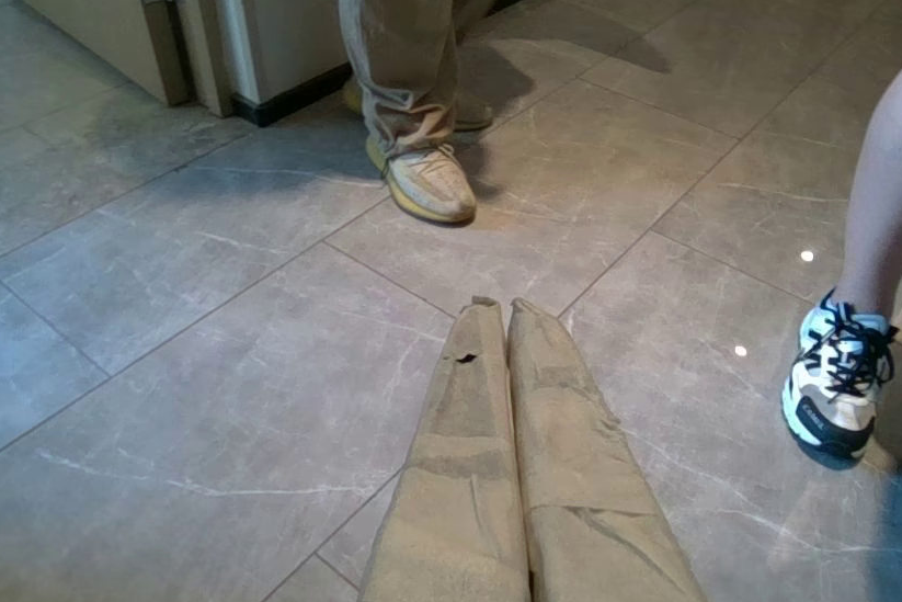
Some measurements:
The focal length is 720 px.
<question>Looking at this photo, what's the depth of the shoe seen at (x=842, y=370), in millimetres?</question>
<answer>934 mm</answer>
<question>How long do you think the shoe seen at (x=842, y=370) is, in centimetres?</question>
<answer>19.8 cm</answer>
